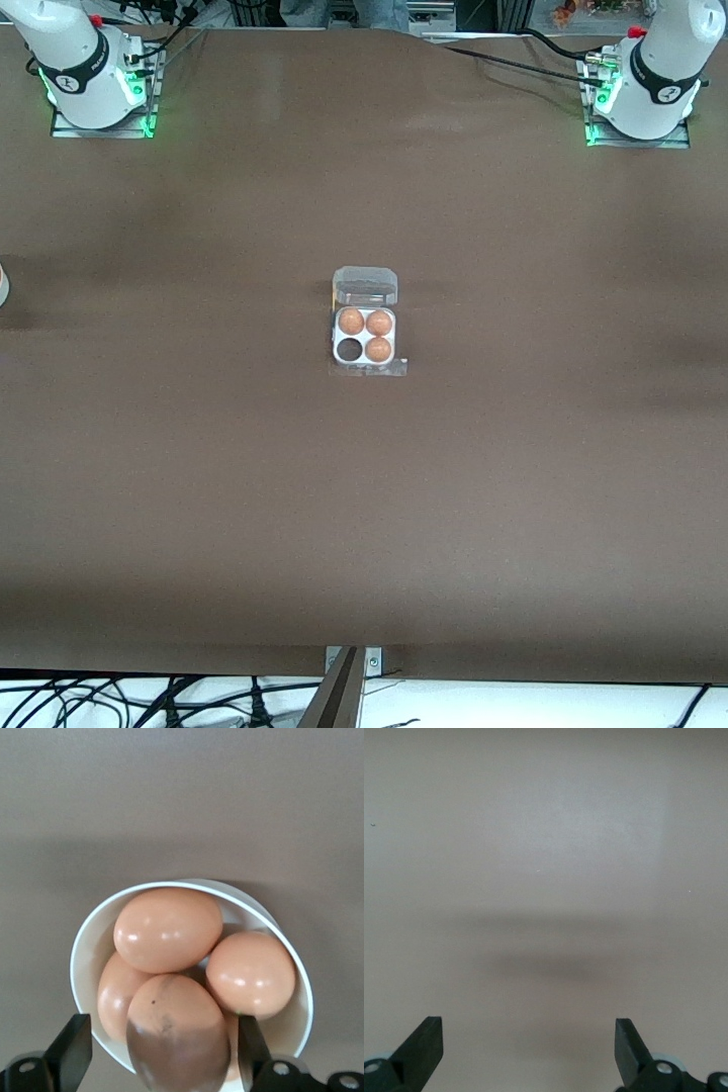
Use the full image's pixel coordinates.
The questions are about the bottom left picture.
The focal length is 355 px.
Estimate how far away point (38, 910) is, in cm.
23.4
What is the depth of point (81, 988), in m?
0.19
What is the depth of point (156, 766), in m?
0.18
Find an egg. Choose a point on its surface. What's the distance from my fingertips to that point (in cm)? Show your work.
Where the fingertips would meet: at (166, 1031), depth ≈ 16.4 cm
Egg: at (177, 1037), depth ≈ 13.8 cm
Forward = object depth - fingertip depth = 13.8 - 16.4 = -2.6 cm
Right of the fingertips ≈ 0.6 cm
Down from the fingertips ≈ -0.7 cm
Distance = √(forward² + right² + down²) = √((-2.6)² + 0.6² + (-0.7)²) = 2.8 cm
